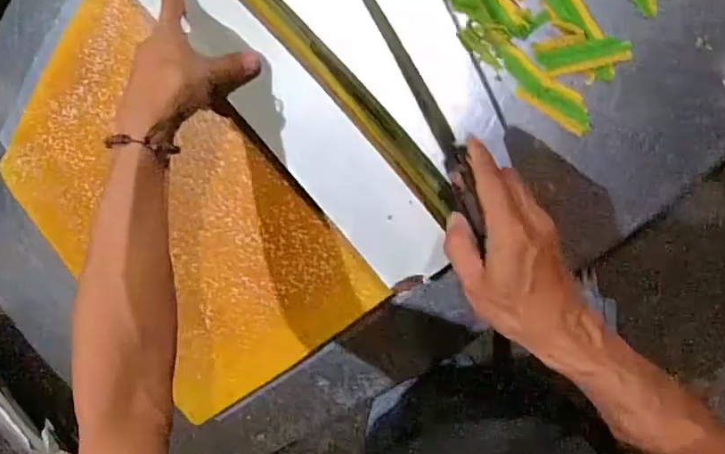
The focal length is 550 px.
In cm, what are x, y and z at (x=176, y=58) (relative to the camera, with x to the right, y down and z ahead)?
(-13.4, -12.4, 37.1)

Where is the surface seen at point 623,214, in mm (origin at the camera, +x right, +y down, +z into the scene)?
(227, -11, 438)

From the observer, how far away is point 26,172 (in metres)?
0.593

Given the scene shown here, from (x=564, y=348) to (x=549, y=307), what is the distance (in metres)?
0.032

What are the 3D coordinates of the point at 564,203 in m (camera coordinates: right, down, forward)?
(0.173, -0.020, 0.447)

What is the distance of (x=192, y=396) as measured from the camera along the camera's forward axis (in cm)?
61.2

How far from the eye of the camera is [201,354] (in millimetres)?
584

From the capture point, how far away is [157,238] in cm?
36.4

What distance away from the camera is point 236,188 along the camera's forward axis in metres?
0.505

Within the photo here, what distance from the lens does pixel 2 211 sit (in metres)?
0.642

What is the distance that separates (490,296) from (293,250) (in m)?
0.213

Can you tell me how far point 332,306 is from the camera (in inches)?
20.24

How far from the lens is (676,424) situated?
1.038 feet

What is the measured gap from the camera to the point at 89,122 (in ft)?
1.751
